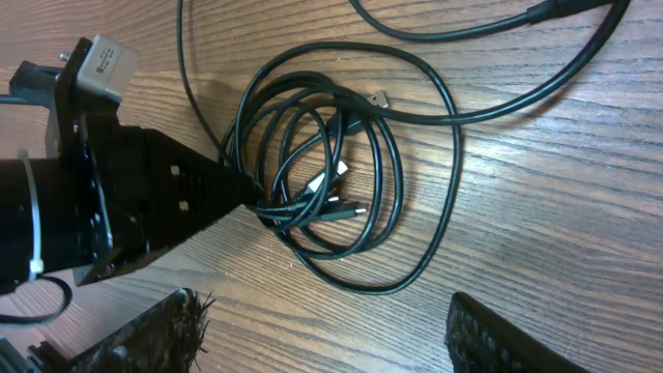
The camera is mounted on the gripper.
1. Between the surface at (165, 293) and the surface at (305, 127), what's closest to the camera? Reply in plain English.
The surface at (165, 293) and the surface at (305, 127) differ in depth, and the closer of them is the surface at (305, 127).
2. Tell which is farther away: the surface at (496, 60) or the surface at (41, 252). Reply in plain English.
Between the surface at (496, 60) and the surface at (41, 252), the object deeper in the scene is the surface at (496, 60).
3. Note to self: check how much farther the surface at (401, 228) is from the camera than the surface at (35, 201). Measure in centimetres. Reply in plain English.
How much farther the surface at (401, 228) is than the surface at (35, 201) from the camera: 6.2 cm.
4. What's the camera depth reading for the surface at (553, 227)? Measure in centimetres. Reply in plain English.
The surface at (553, 227) appears at a camera distance of 16.4 cm.
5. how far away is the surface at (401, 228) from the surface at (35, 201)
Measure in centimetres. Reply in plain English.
The distance separating the surface at (35, 201) and the surface at (401, 228) is roughly 18.0 cm.
